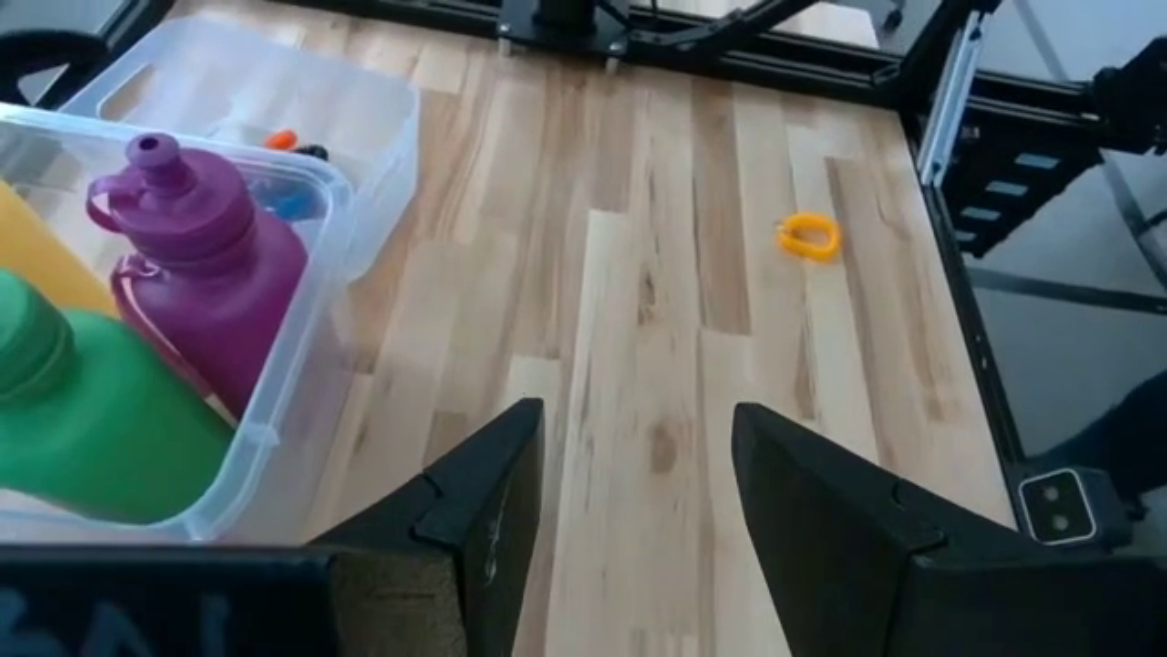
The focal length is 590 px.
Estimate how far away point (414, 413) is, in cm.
38.3
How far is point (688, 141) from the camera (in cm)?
55.0
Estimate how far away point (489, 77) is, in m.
0.557
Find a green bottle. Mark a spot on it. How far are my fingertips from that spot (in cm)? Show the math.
Where the fingertips would meet: at (641, 437), depth: about 11.0 cm
Green bottle: at (115, 440), depth: about 23.0 cm
Ahead = object depth - fingertip depth = 23.0 - 11.0 = 12.0 cm
Right of the fingertips: about -19.6 cm
Down from the fingertips: about 2.3 cm
Straight-line distance = sqrt(ahead^2 + right^2 + down^2) = sqrt(12.0^2 + (-19.6)^2 + 2.3^2) = 23.1 cm
